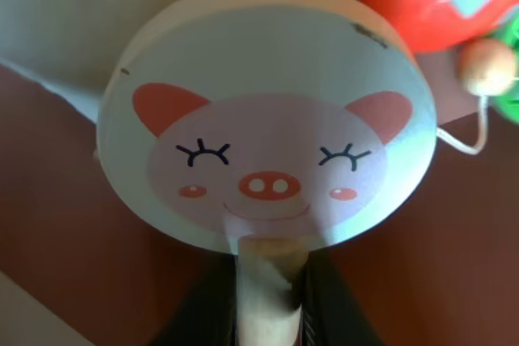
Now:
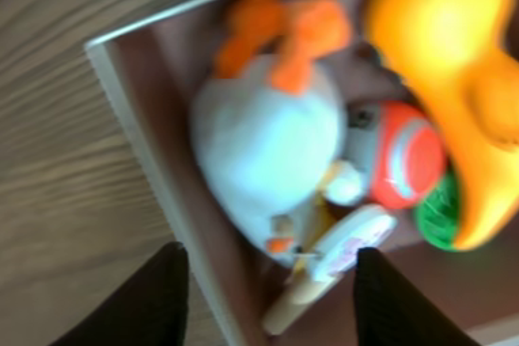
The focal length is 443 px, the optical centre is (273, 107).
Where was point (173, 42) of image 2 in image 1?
out of view
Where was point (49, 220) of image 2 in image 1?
out of view
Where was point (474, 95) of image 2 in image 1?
out of view
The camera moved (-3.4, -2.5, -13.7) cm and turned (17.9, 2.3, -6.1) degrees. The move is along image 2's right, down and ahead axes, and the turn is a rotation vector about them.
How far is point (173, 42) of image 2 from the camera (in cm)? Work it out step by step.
In image 1: out of view, so can't triangulate
Depth by eye ≈ 25.4 cm
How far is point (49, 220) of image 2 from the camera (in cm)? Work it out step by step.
In image 1: out of view, so can't triangulate
Depth by eye ≈ 28.5 cm
